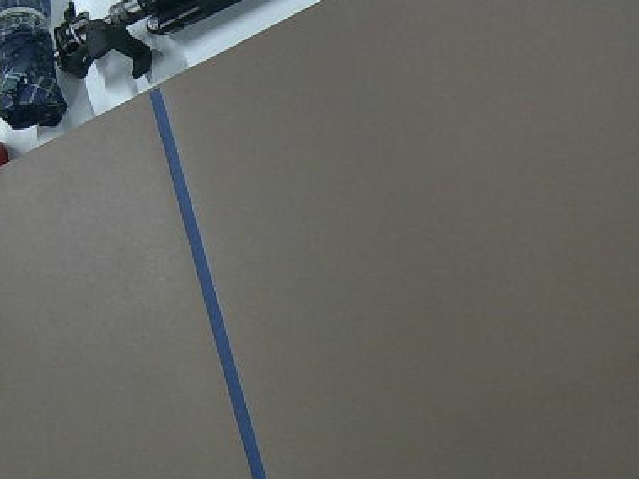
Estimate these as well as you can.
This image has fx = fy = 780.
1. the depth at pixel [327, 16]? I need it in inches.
Maybe 23.1 inches.
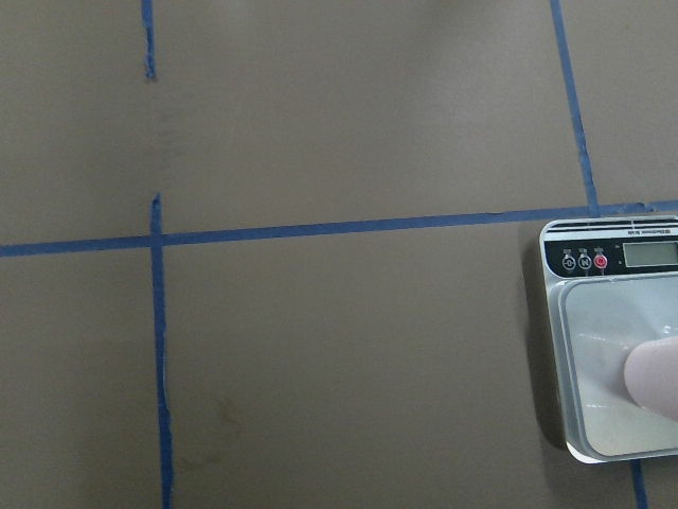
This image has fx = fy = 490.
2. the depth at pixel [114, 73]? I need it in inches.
Maybe 17.8 inches.
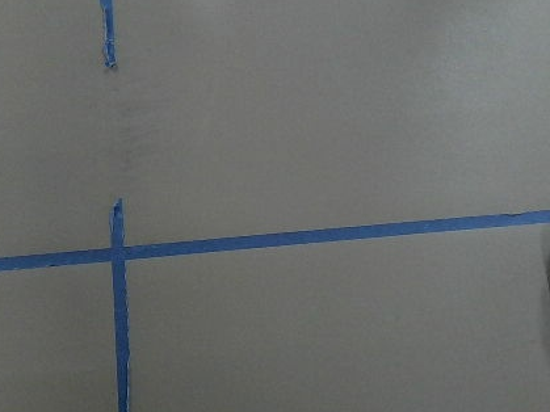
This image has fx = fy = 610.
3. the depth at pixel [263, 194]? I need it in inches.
Maybe 18.4 inches.
